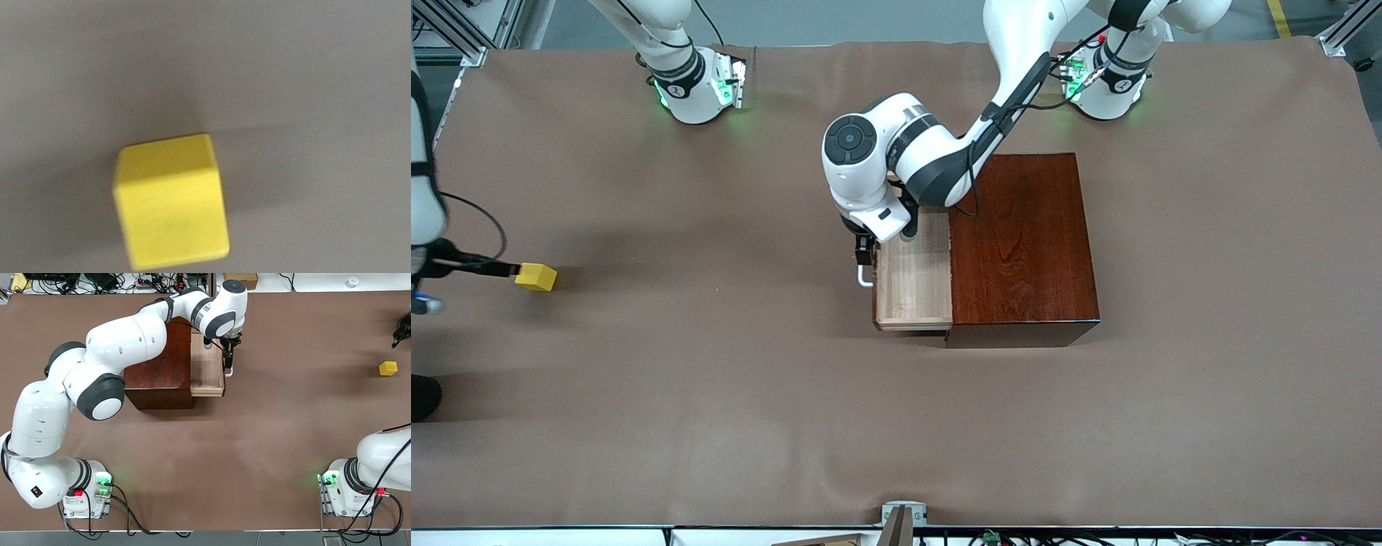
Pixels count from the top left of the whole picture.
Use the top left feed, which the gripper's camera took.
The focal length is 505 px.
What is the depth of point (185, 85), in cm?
27.5
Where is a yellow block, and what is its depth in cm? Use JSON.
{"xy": [173, 202], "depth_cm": 24.4}
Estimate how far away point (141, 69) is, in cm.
27.1
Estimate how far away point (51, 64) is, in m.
0.27
